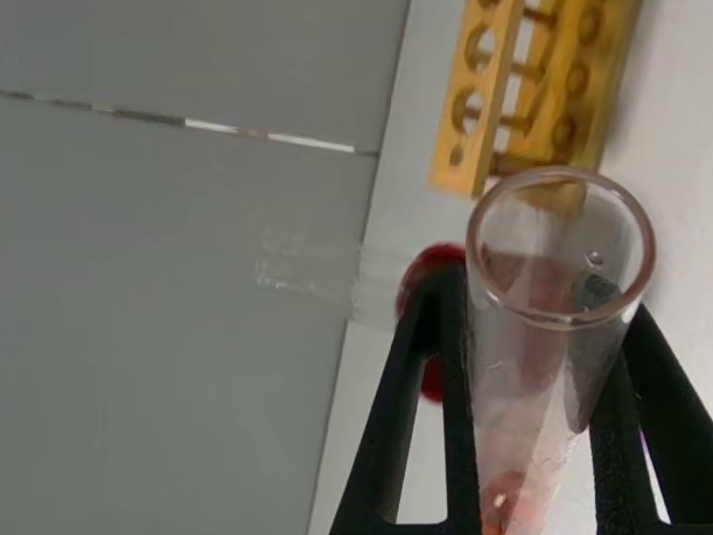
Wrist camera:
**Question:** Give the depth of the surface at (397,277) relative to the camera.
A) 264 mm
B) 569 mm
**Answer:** B)

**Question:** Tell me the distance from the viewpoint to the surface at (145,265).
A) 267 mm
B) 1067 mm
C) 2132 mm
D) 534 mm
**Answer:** D)

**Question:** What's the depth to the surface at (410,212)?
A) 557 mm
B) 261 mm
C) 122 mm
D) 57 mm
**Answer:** A)

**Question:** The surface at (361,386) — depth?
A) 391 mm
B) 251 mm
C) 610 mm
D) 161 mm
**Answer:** C)

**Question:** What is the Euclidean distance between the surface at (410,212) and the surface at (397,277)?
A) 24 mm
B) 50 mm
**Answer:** B)

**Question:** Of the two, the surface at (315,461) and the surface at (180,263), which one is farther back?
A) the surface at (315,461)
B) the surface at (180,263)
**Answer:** A)

